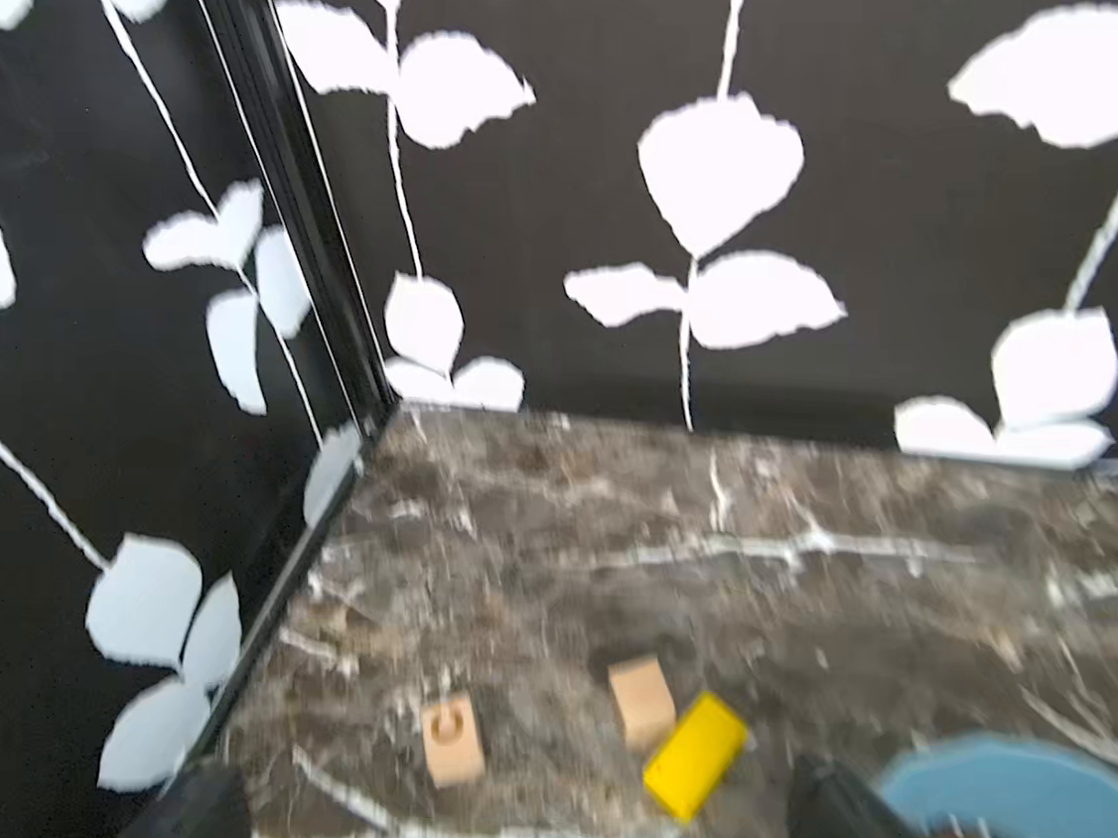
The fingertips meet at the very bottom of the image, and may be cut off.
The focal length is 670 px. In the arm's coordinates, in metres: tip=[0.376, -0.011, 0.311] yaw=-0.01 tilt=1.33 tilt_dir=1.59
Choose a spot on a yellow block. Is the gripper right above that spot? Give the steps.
Yellow block: pixel (693, 756)
Where the gripper would land: below the picture
Error right in the picture ≈ 0.070 m
Error up in the picture ≈ 0.121 m
Picture right, in the arm's axes = (cos(yaw), sin(yaw)) = (cos(-0.01), sin(-0.01)) = (1.000, -0.010)
Picture up, in the arm's axes = (-sin(yaw), cos(yaw)) = (0.010, 1.000)
Move = error right × picture right + error up × picture up = 0.070 × (1.000, -0.010) + 0.121 × (0.010, 1.000) = (0.071, 0.120) m
Goal = tip + move = (0.376, -0.011) + (0.071, 0.120) = (0.447, 0.109) m
Distance to move = √(0.071² + 0.120²) = 0.139 m
Lined up (within 0.02 m)? 0.139 ≥ 0.02, so no
